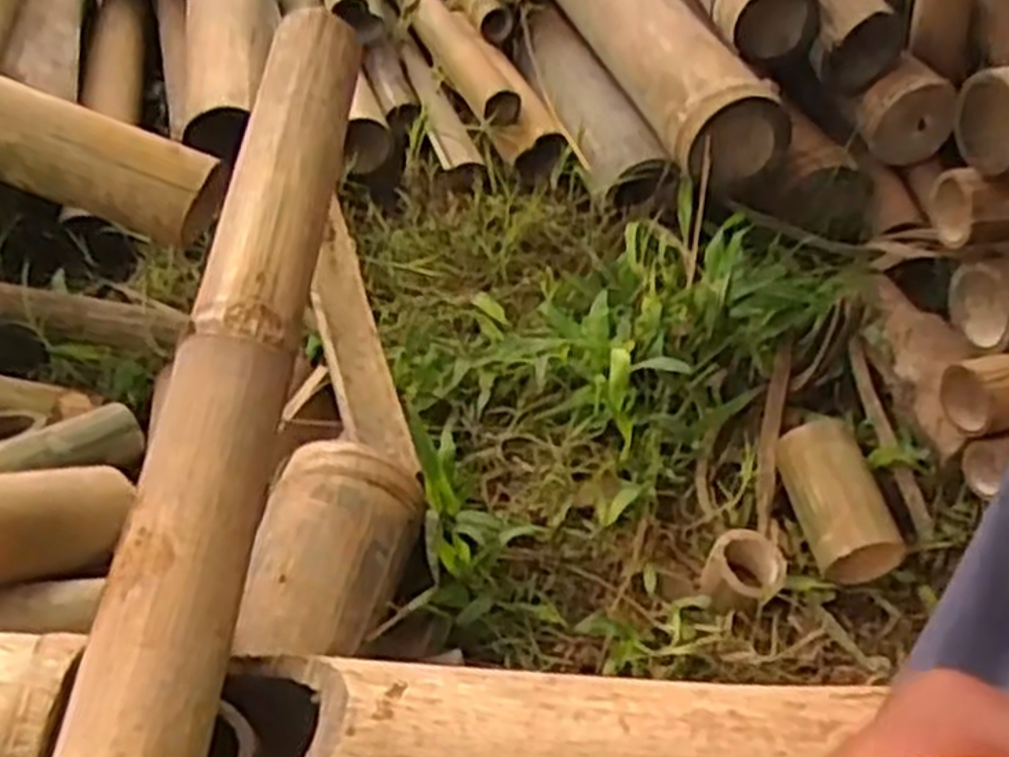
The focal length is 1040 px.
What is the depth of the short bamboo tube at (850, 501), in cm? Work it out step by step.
Edges: (800, 426), (874, 582)
True size ≈ 11.6 cm
Size in the image = sqrt((874 - 800)^2 + (582 - 426)^2) = 173 px
Depth = focal length * true size / size in the image = 1040 * 11.6 / 173 = 69.7 cm
